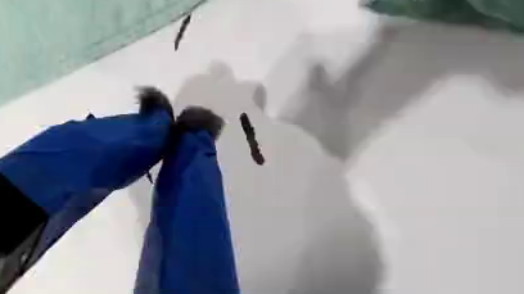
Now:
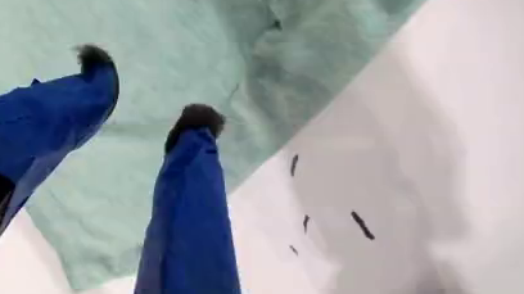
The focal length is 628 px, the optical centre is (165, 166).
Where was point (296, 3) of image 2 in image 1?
out of view
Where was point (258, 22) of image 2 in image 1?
out of view
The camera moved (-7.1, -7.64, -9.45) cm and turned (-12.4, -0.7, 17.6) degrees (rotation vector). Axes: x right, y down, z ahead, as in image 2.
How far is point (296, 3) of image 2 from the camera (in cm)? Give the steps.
Same point in image 1: out of view, so can't triangulate
Depth: about 23.9 cm
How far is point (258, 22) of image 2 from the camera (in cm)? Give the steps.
Same point in image 1: out of view, so can't triangulate
Depth: about 25.3 cm
